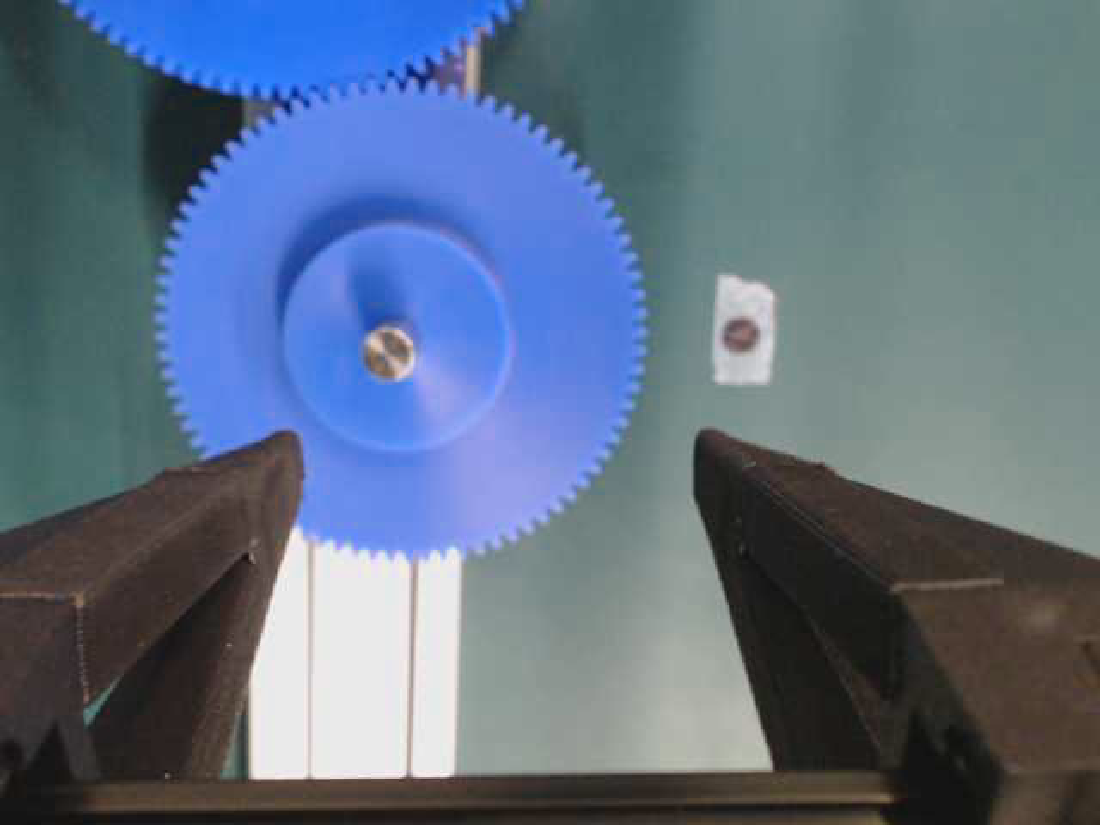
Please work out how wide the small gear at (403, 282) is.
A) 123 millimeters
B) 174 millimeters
A)
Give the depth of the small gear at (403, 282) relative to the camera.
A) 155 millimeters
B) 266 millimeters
B)
